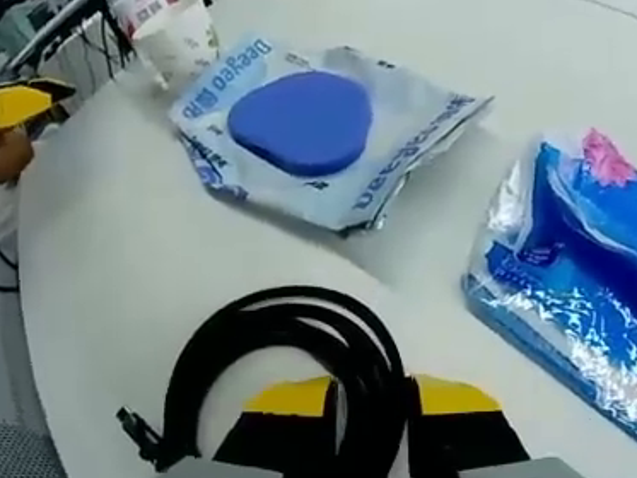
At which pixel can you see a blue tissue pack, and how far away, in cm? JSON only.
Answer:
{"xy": [627, 287], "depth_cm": 9.6}

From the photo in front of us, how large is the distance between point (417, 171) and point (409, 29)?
16.3cm

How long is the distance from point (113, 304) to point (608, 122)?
315 mm

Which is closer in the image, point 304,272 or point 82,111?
point 304,272

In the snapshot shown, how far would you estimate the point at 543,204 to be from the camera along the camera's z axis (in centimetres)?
11.8

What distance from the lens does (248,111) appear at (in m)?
0.23

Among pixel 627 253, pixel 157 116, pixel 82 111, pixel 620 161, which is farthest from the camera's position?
pixel 82 111

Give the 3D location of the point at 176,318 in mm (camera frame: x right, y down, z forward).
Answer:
(-74, 41, 174)

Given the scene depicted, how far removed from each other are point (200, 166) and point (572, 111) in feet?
0.77

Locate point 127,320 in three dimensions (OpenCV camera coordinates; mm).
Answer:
(-111, 47, 185)

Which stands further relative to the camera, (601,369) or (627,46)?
(627,46)

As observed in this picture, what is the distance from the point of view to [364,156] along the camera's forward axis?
0.600ft

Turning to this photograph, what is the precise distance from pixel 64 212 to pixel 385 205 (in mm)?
302

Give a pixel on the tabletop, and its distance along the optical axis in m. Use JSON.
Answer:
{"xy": [619, 5], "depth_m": 0.209}

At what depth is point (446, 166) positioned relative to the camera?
17.1 centimetres

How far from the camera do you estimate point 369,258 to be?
158 mm

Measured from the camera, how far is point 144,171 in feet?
0.85

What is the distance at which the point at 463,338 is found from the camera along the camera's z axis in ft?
0.41

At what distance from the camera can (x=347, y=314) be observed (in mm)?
147

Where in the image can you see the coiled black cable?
(286, 364)
